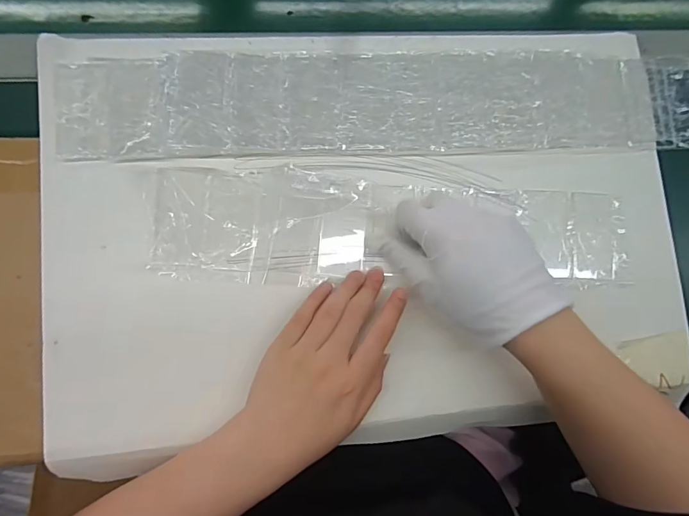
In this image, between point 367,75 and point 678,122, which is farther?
point 678,122

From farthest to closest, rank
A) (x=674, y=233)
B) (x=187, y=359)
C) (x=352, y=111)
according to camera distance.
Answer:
(x=674, y=233), (x=352, y=111), (x=187, y=359)

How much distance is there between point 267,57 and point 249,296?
205 mm

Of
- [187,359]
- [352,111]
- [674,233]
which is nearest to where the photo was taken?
[187,359]

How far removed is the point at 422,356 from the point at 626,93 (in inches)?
12.59

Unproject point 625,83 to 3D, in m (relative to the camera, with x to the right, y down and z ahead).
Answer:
(0.269, -0.167, 0.399)

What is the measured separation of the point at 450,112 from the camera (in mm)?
365

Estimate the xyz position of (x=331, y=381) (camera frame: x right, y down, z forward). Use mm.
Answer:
(-10, 89, 290)

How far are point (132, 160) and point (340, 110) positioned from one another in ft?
0.58

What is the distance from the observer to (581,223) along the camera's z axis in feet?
1.24

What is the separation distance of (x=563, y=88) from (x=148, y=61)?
1.207 feet

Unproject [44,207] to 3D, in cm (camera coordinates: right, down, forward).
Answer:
(-24.2, -4.0, 31.8)

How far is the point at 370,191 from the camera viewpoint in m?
0.35

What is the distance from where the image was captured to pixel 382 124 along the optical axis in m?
0.35

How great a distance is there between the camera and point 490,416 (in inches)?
14.16

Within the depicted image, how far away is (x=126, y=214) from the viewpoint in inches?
12.77

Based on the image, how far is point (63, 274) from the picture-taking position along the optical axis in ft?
1.03

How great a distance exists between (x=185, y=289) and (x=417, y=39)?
0.31 m

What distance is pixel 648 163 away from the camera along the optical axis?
1.310 feet

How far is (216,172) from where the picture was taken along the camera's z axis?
0.34 m

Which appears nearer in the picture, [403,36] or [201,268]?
[201,268]

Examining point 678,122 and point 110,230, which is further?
point 678,122

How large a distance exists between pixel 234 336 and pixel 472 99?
292 millimetres
